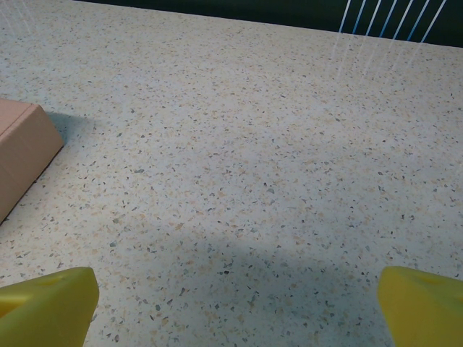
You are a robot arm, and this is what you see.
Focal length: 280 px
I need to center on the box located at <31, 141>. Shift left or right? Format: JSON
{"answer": "left"}
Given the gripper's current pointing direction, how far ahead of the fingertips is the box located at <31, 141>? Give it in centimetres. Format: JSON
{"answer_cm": 11.9}
